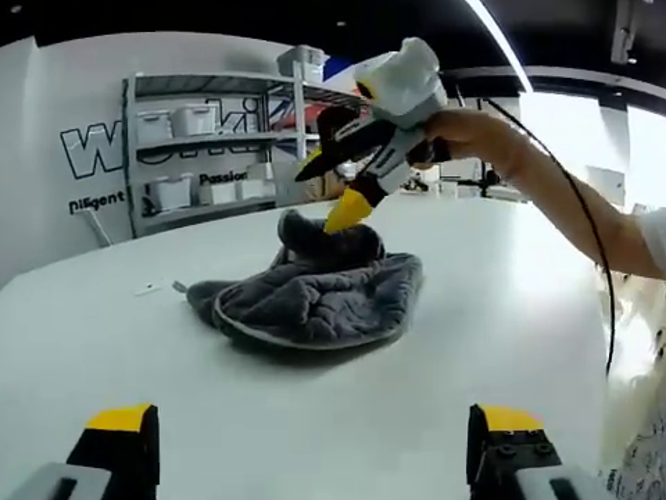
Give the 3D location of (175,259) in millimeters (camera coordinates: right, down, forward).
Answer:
(-348, 14, 584)

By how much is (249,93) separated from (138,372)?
3.49 m

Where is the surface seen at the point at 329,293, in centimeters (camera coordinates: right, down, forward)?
(-0.3, 4.2, 27.8)

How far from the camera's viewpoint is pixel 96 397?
6.79 inches

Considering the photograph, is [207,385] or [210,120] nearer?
[207,385]

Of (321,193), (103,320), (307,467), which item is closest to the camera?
(307,467)

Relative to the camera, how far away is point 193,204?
2456 millimetres

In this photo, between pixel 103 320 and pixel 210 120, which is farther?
pixel 210 120

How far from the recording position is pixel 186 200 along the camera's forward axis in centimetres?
231.1

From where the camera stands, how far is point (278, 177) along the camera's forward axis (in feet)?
7.01

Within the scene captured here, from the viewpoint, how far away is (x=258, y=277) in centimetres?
29.6

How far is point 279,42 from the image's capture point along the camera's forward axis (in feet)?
9.77

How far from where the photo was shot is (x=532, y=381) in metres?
0.19

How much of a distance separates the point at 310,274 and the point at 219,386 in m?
0.15

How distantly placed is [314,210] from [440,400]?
1069 millimetres

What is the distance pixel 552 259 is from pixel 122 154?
316.0 cm

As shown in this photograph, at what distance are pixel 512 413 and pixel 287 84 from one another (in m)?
3.20

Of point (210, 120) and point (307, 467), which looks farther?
point (210, 120)

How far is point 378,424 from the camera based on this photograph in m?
0.17

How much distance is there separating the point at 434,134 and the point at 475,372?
9.15 inches

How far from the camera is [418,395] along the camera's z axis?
19.8 centimetres

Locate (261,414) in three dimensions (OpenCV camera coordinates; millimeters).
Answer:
(-52, 118, 183)

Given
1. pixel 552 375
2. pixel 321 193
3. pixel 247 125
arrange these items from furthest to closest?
pixel 247 125, pixel 321 193, pixel 552 375
